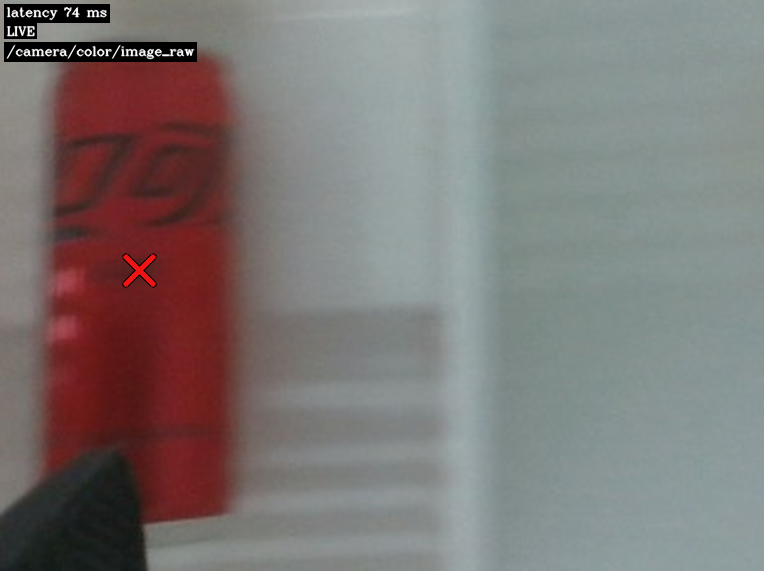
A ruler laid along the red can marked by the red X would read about 118 mm.
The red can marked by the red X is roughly 49 mm across.
